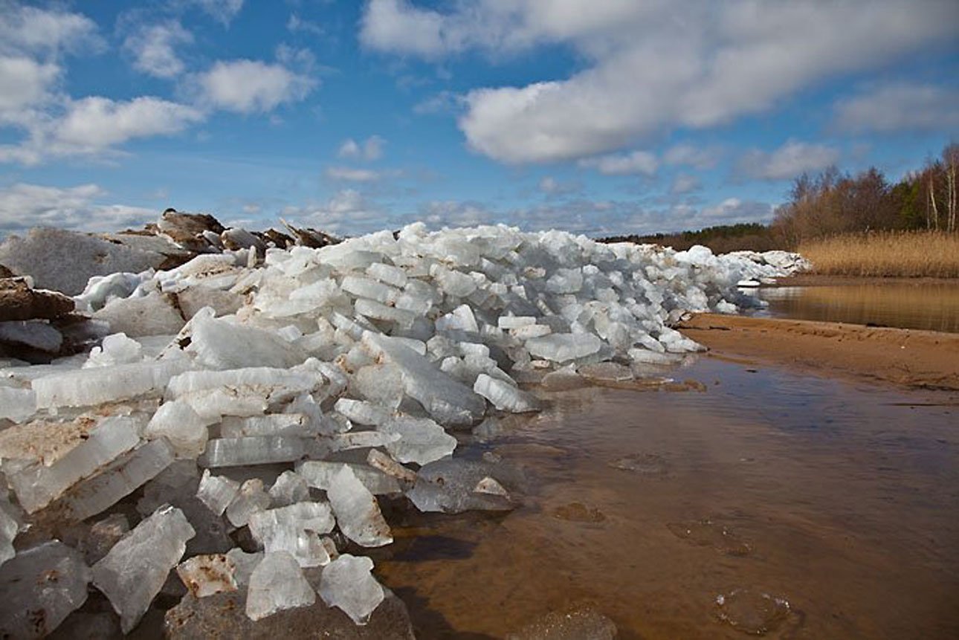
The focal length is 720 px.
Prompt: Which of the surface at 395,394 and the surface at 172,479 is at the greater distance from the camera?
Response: the surface at 395,394

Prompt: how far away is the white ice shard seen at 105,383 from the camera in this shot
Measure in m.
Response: 3.28 meters

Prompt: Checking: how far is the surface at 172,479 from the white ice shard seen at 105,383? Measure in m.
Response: 0.64 meters

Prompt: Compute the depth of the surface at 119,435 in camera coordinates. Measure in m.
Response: 2.77 meters

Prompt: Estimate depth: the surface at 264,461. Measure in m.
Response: 3.15 meters

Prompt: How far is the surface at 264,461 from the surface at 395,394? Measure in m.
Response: 1.34 meters

